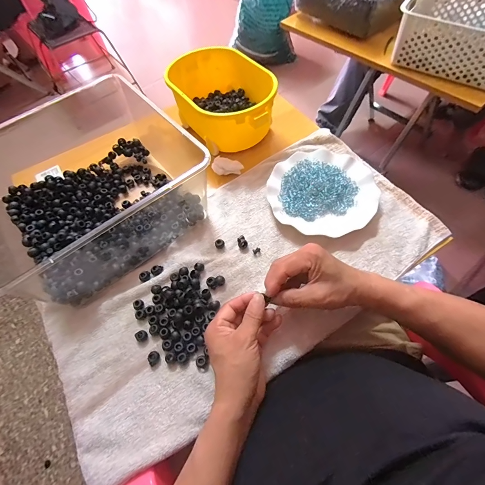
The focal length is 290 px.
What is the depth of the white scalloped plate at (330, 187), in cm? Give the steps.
Edges: (266, 192), (380, 192)
Actual size ≈ 19.8 cm
Size in pixels = 380 − 266 = 114 px
Depth = focal length × actual size / size in pixels = 290 × 19.8 / 114 = 50.4 cm
